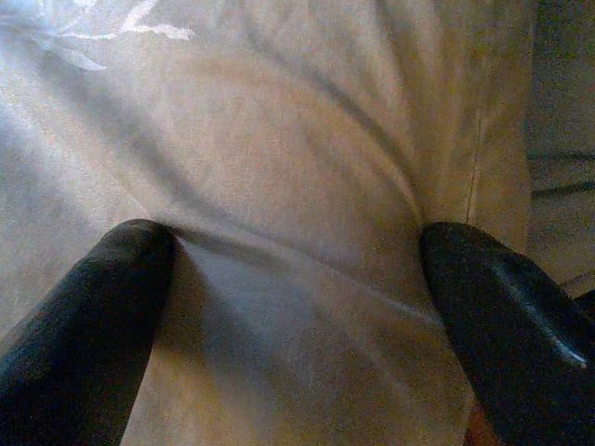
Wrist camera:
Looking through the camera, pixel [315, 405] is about 9 centimetres away.
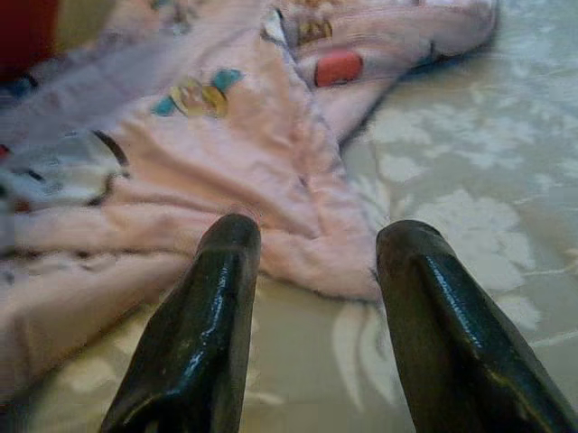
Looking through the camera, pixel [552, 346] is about 25 centimetres away.
